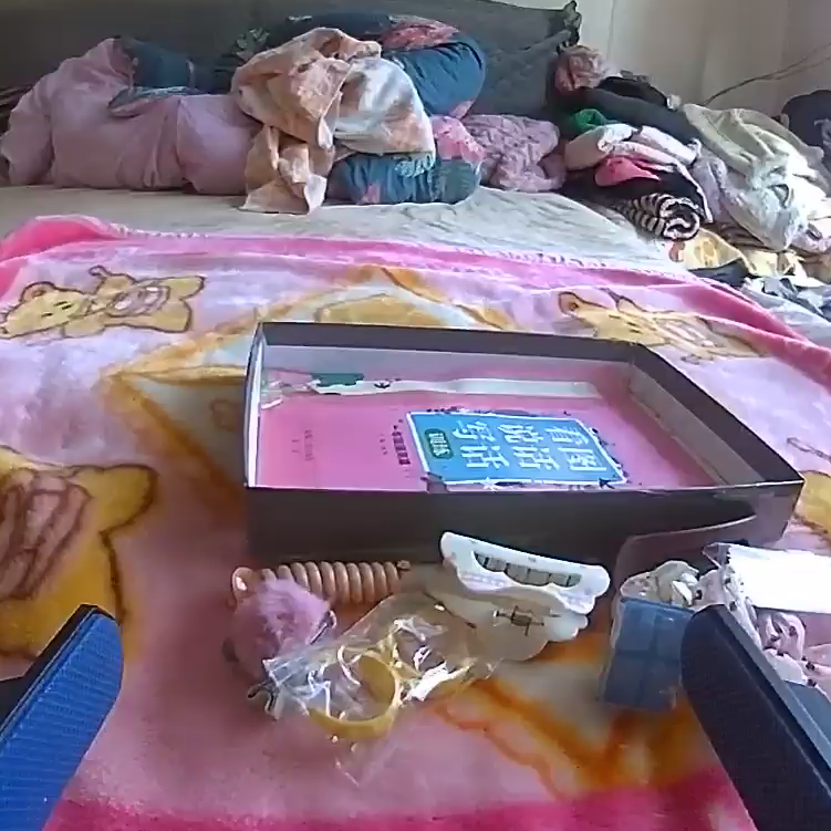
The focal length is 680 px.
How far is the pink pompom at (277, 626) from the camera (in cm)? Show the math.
True span ~ 2.6 cm
Endpoints: (251, 590), (294, 649)
Apparent span = sqrt((294 - 251)**2 + (649 - 590)**2) = 73 px
Distance from the camera = focal length * true span / apparent span = 680 * 2.6 / 73 = 24.2 cm
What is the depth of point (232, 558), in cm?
30.1
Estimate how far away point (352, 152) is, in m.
1.288
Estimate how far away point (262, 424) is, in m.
0.412
